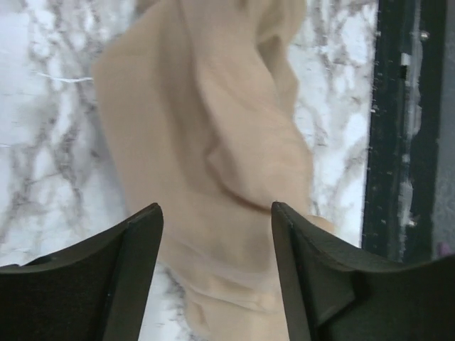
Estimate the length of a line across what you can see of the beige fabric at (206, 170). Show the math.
Real size ~ 12.8 cm
Edges: (119, 175), (312, 165)
Size in pixels = sqrt((312 - 119)**2 + (175 - 165)**2) = 193 px
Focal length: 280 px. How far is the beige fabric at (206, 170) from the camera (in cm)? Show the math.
Distance from the camera = focal length * real size / size in pixels = 280 * 12.8 / 193 = 18.6 cm
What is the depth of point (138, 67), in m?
0.183
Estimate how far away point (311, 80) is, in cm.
29.2
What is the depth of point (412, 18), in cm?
34.9
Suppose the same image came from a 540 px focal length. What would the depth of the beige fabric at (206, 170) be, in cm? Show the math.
Distance from the camera = focal length * real size / size in pixels = 540 * 12.8 / 193 = 35.8 cm
